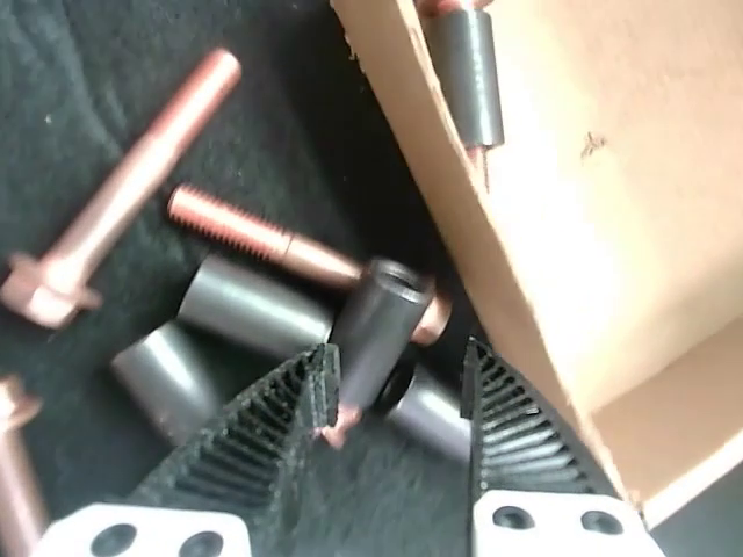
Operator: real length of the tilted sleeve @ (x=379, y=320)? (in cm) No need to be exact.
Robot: 3 cm
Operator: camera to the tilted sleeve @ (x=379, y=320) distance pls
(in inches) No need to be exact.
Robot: 5 in
